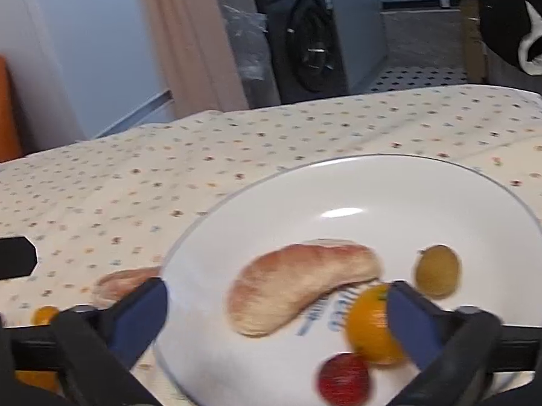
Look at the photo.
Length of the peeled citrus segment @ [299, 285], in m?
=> about 0.086 m
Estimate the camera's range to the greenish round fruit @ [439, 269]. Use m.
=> about 0.213 m
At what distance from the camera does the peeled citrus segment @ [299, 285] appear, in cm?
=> about 23.9 cm
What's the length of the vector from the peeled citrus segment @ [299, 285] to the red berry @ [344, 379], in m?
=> about 0.070 m
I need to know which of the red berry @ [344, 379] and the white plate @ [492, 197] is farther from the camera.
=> the white plate
